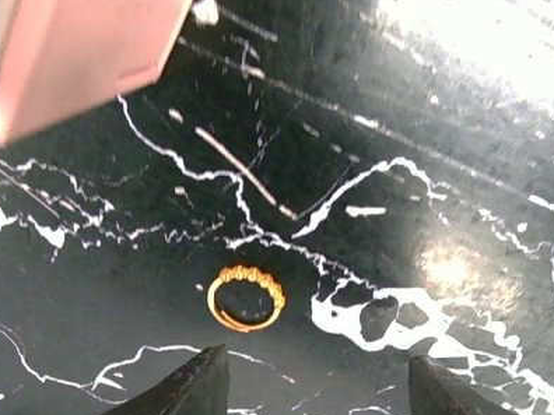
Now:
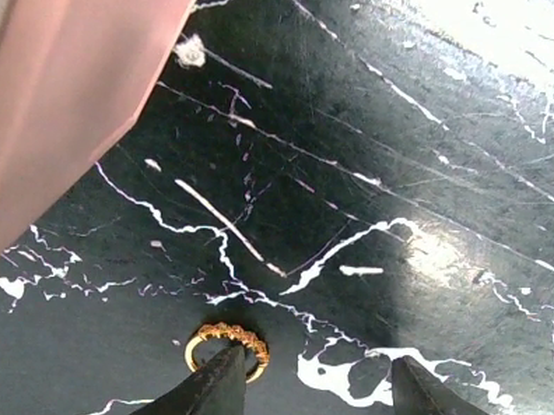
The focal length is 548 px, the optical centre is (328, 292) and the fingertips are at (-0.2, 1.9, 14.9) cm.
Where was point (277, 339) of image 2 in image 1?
[292, 281]
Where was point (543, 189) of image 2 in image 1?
[529, 125]
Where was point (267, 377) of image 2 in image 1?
[284, 320]
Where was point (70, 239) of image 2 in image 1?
[104, 189]
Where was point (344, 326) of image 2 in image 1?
[353, 267]
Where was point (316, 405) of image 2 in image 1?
[331, 350]
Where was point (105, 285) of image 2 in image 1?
[135, 232]
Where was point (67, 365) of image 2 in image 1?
[103, 312]
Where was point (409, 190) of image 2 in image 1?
[405, 131]
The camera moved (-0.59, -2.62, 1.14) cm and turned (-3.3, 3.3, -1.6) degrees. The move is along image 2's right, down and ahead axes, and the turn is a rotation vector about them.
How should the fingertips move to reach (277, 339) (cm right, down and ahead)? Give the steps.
In image 1: (292, 281)
Lens distortion: small
Without the rotation = (292, 281) rotated by (3.3, -3.3, 1.6) degrees = (261, 248)
Parallax in y = 248 − 339 = -91 px
Pixels from centre = 248 − 292 = -44 px
Depth = (focal length × move down − pixels from centre × move ahead) / parallax = (548 × (-2.62) − (-44) × 1.14) / (-91) = (-1435.76 − (-50.16)) / (-91) = -1385.6 / (-91) = 15.2 cm
Right of the camera = (x − centre x) × depth / focal length = (277 − 328) × 15.2 / 548 = -1.4 cm
Down from the camera = (y − centre y) × depth / focal length = (339 − 292) × 15.2 / 548 = 1.3 cm
Offset = (right, down, depth) − fingertips = (-1.4, 1.3, 15.2) − (-0.2, 1.9, 14.9) = (-1.2, -0.6, 0.3) cm
Between the fingers? maybe
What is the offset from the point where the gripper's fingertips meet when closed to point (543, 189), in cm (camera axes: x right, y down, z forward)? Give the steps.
In image 1: (529, 125)
Lens distortion: small
Without the rotation = (529, 125) rotated by (3.3, -3.3, 1.6) degrees = (502, 99)
Parallax in y = 99 − 189 = -90 px
Pixels from centre = 99 − 292 = -193 px
Depth = (focal length × move down − pixels from centre × move ahead) / parallax = (548 × (-2.62) − (-193) × 1.14) / (-90) = (-1435.76 − (-220.02)) / (-90) = -1215.74 / (-90) = 13.5 cm
Right of the camera = (x − centre x) × depth / focal length = (543 − 328) × 13.5 / 548 = 5.3 cm
Down from the camera = (y − centre y) × depth / focal length = (189 − 292) × 13.5 / 548 = -2.5 cm
Offset = (right, down, depth) − fingertips = (5.3, -2.5, 13.5) − (-0.2, 1.9, 14.9) = (5.5, -4.4, -1.4) cm
Between the fingers? no
